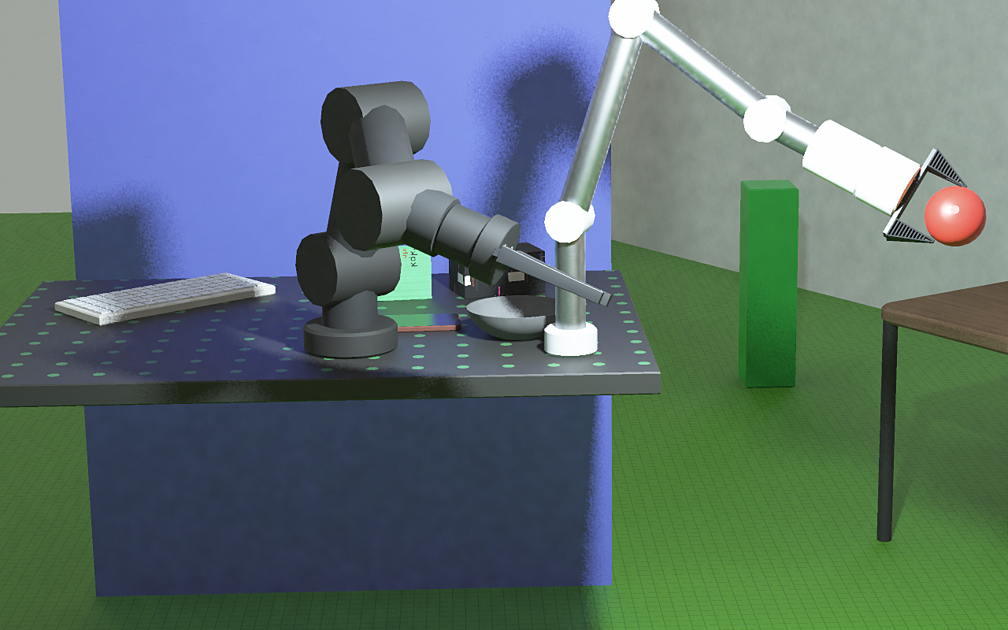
How far is it from point 378,203 over to the bowl at 513,316?
[a] 1 foot
[b] 2 feet
[b] 2 feet
What's the camera depth reading for the keyboard at 163,298?
[a] 27 feet
[b] 10 feet
[c] 16 feet
[d] 6 feet
[b] 10 feet
Which would the camera see as farther away: point 924,224 or the bowl at 513,316?
[a] point 924,224
[b] the bowl at 513,316
[a] point 924,224
Tell me the distance from the viewpoint to point 513,265.
[a] 4 feet
[b] 2 feet
[c] 8 feet
[d] 16 feet
[c] 8 feet
How far off is point 378,203 from whoever took this picture?
[a] 8 feet
[b] 14 feet
[a] 8 feet
Distance of point 924,224 relative to the keyboard at 163,298?
[a] 21 feet
[b] 44 feet
[c] 5 feet
[d] 10 feet
[d] 10 feet
How much distance separates the camera from point 120,298?
[a] 17 feet
[b] 10 feet
[b] 10 feet
